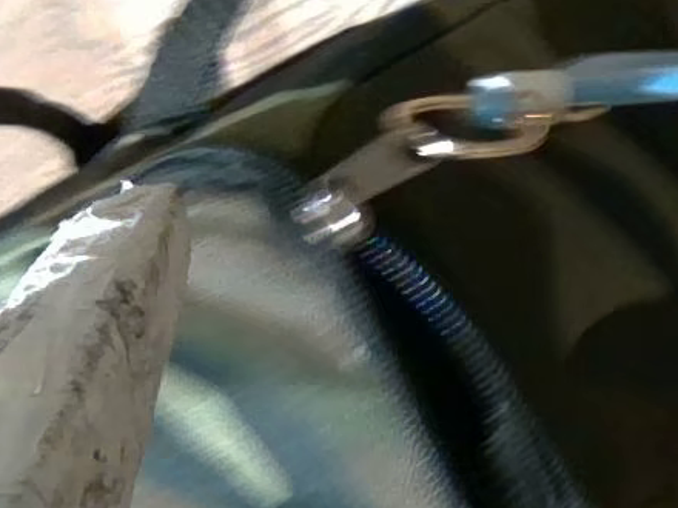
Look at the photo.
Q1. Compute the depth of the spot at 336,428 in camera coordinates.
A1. 21.1 cm

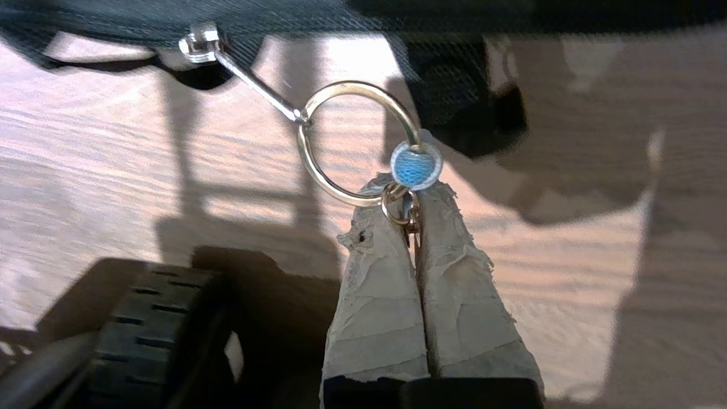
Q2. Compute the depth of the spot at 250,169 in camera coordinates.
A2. 31.5 cm

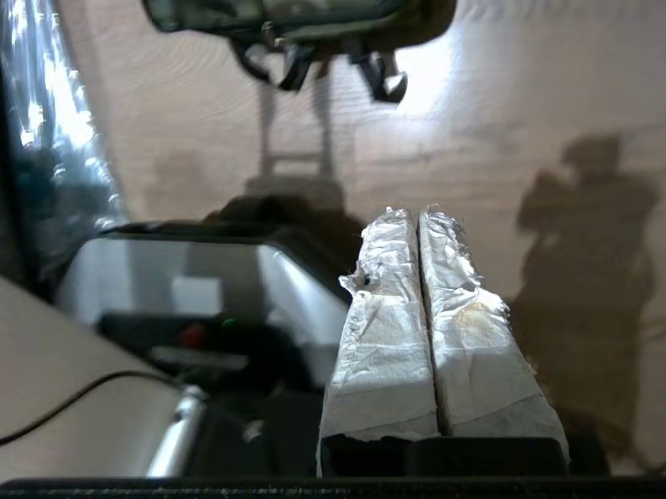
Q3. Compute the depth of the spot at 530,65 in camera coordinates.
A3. 56.2 cm

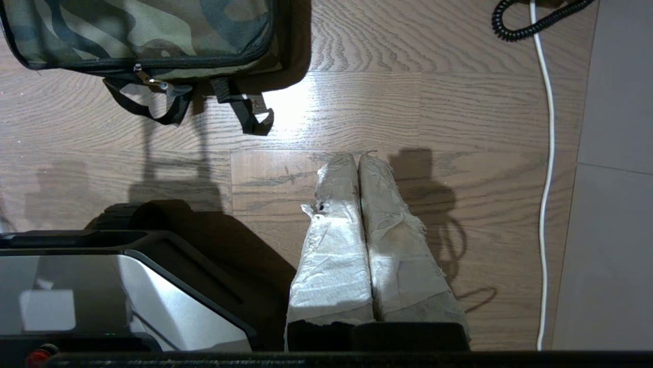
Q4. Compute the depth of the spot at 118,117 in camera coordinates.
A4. 56.2 cm

